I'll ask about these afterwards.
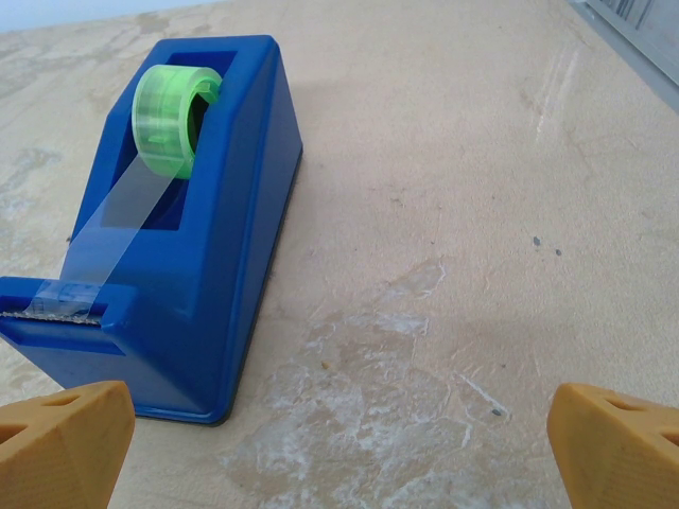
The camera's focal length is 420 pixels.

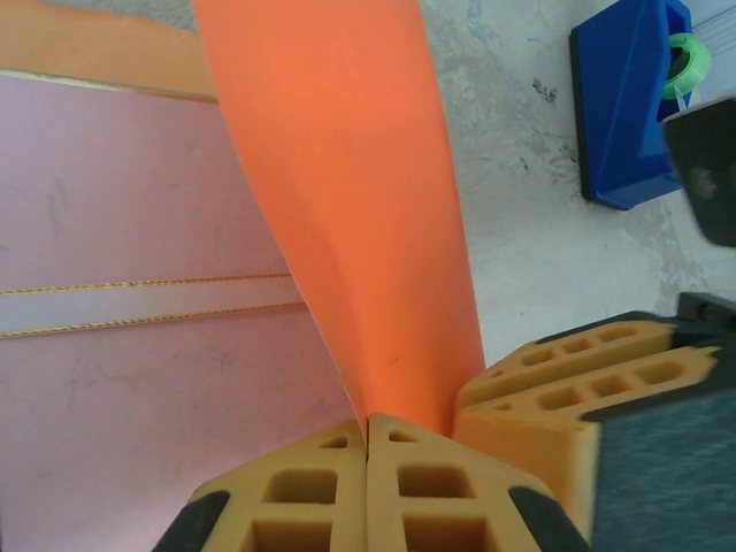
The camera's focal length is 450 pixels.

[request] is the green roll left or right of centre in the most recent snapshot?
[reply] right
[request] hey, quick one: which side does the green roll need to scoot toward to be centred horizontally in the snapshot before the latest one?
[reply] right
